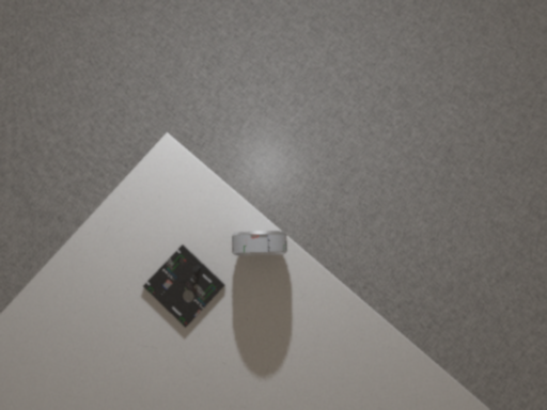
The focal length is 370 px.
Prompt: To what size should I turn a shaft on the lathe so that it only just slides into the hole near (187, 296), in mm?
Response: 20 mm

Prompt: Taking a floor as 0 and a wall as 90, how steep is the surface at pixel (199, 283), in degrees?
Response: 0 deg

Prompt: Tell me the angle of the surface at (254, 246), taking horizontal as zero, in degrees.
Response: 8 deg

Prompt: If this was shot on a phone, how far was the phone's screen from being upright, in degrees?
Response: 84 deg

